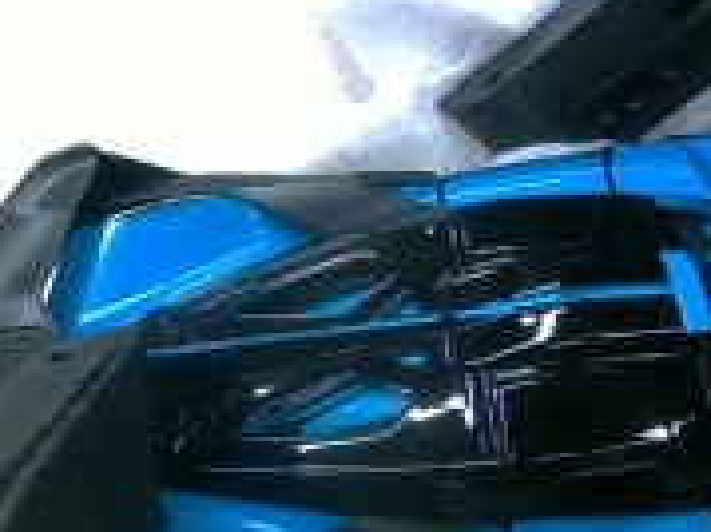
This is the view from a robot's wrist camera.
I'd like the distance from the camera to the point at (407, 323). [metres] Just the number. 0.094
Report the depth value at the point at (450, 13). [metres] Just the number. 0.129
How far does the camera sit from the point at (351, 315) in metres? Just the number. 0.097
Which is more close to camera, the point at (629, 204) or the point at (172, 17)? point at (629, 204)
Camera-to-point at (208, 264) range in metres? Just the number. 0.103
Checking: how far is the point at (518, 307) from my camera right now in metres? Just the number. 0.095
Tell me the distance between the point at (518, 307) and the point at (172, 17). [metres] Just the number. 0.118
